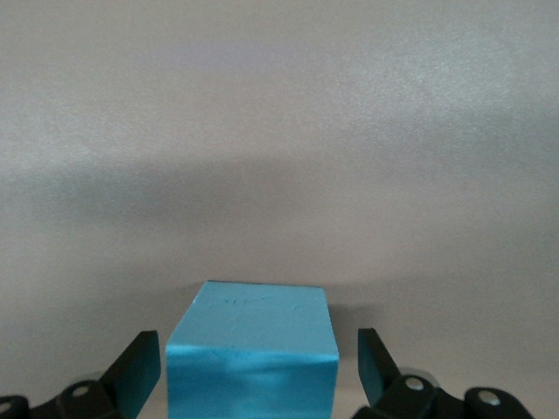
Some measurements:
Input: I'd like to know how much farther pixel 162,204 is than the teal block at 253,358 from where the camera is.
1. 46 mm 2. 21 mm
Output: 1
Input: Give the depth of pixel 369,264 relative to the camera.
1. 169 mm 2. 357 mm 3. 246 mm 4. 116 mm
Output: 1
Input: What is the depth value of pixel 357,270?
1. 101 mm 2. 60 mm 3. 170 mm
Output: 3
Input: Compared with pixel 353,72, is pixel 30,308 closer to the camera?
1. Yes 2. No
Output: 2
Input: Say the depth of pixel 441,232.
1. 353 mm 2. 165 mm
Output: 2
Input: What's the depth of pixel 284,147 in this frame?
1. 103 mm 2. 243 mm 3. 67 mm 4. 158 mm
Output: 4
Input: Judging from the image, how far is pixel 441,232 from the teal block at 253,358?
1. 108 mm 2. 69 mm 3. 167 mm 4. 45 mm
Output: 1
